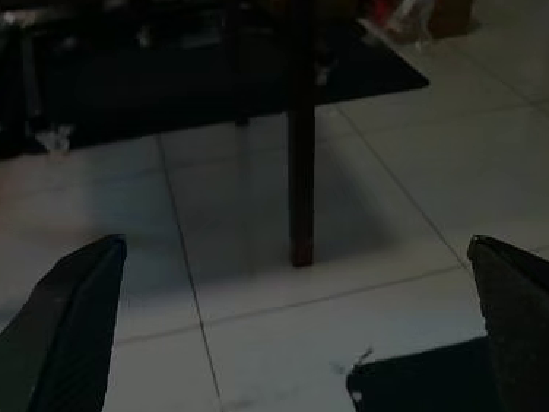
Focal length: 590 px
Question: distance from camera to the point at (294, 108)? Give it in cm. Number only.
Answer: 100.6

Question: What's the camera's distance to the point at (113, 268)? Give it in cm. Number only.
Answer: 9.9

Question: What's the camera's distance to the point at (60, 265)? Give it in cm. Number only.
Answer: 9.5

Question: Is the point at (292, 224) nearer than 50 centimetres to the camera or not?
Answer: no

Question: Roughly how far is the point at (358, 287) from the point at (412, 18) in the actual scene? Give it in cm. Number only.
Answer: 118.6

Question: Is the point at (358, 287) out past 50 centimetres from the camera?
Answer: yes

